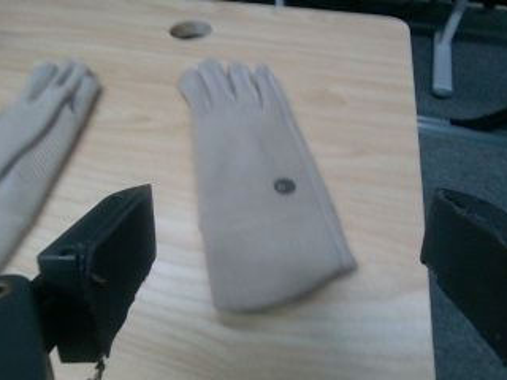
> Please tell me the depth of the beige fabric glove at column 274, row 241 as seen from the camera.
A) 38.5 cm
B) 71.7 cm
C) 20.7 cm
C) 20.7 cm
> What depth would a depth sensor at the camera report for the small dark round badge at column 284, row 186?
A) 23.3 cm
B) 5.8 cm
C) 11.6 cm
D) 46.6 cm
A) 23.3 cm
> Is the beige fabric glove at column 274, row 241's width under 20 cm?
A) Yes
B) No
A) Yes
